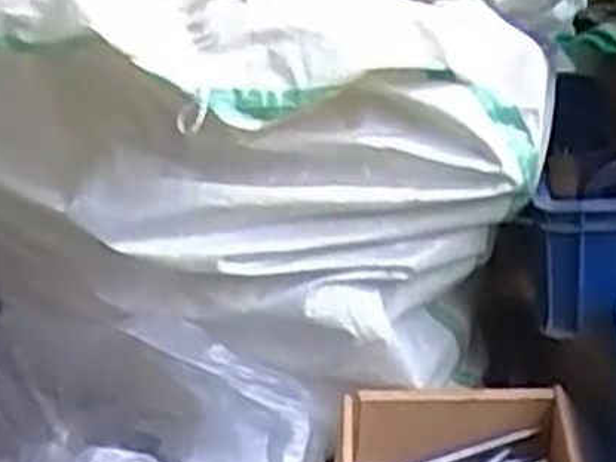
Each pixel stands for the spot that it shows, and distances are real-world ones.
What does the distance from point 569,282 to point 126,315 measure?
38.7cm

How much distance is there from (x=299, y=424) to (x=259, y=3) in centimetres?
34.7

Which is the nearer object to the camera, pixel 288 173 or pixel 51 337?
pixel 288 173

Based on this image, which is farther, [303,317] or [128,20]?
[303,317]

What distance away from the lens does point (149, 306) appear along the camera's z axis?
920 mm

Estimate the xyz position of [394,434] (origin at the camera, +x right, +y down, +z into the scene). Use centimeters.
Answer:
(7.7, 18.0, 94.5)

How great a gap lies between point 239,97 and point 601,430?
1.641 ft

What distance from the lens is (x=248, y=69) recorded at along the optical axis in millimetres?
821

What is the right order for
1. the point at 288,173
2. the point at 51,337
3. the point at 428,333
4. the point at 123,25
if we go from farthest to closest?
the point at 51,337
the point at 428,333
the point at 288,173
the point at 123,25

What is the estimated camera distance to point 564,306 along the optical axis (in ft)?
3.095

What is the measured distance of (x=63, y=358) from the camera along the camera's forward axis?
3.595ft

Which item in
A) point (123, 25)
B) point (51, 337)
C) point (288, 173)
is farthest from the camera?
point (51, 337)

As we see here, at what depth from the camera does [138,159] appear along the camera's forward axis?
0.895 metres

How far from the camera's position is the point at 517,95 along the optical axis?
0.850m

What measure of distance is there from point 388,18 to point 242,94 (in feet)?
0.423

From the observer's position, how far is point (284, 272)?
0.891m

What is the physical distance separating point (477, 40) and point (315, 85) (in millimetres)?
165

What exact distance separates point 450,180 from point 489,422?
22.3cm

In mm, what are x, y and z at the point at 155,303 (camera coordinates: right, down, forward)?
(-126, 60, 916)

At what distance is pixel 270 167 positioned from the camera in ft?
2.887

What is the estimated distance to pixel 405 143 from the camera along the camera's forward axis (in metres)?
0.865

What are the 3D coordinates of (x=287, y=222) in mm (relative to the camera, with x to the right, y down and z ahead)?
(-16, -7, 873)
